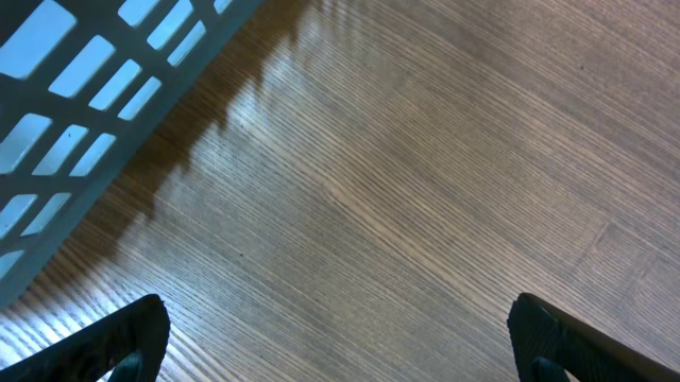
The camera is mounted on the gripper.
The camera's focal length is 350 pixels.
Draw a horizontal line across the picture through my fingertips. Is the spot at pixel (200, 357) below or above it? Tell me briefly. The spot at pixel (200, 357) appears below the fingertips in the picture.
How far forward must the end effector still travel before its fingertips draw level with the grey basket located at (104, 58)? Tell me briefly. It's 0.078 m.
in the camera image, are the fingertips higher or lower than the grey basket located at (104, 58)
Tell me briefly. The fingertips are lower in the camera image.
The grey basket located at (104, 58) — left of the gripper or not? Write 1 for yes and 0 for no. 1
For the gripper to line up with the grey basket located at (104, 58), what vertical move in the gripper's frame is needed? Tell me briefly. Offset is 0.060 m up.
